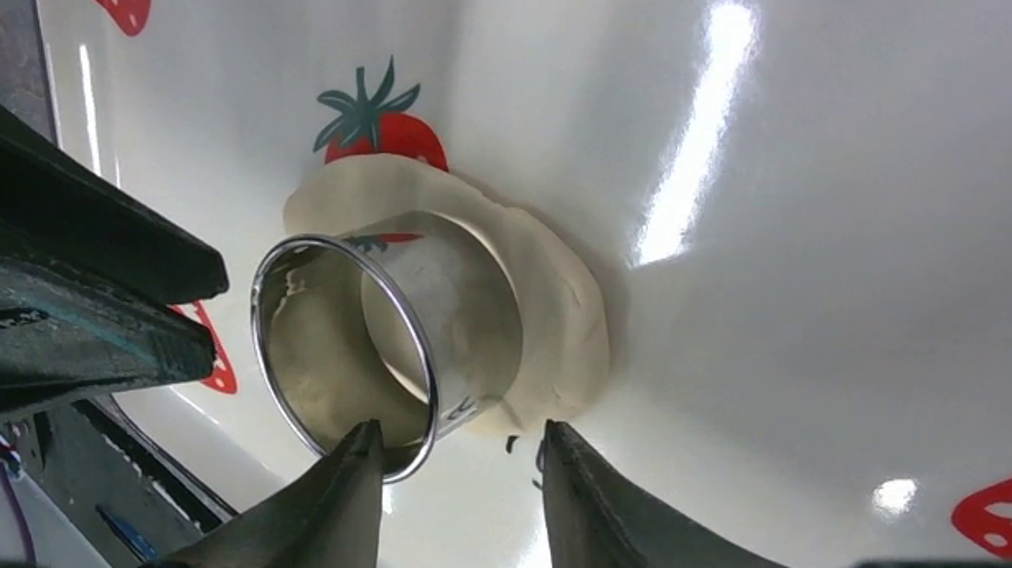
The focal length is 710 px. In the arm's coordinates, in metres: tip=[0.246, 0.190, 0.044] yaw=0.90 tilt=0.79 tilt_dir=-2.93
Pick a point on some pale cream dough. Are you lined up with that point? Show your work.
Pale cream dough: at (363, 190)
Spot straight below the gripper: (547, 381)
Error right in the image ≈ -0.062 m
Error up in the image ≈ 0.039 m
Image right, in the arm's axes = (cos(yaw), sin(yaw)) = (cos(0.90), sin(0.90)) = (0.622, 0.783)
Image up, in the arm's axes = (-sin(yaw), cos(yaw)) = (-0.783, 0.622)
Move = error right * image right + error up * image up = -0.062 * (0.622, 0.783) + 0.039 * (-0.783, 0.622) = (-0.069, -0.024) m
Goal = tip + move = (0.246, 0.190) + (-0.069, -0.024) = (0.177, 0.166) m
Distance to move = sqrt((-0.069)^2 + (-0.024)^2) = 0.073 m
Lined up (within 0.02 m)? 0.073 >= 0.02, so no
